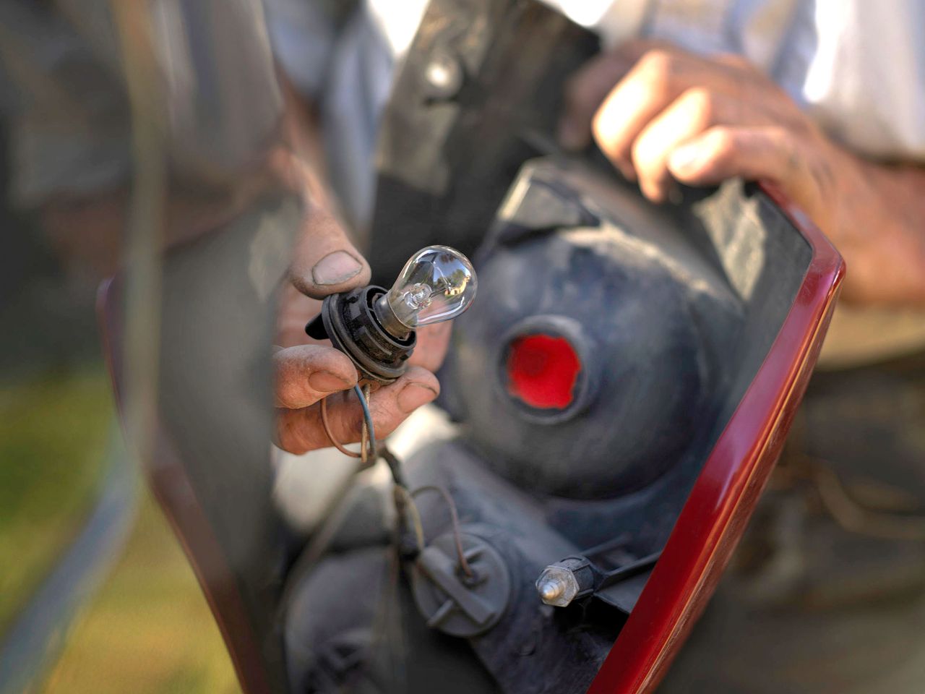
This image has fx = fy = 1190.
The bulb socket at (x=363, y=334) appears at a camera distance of 0.420 meters.
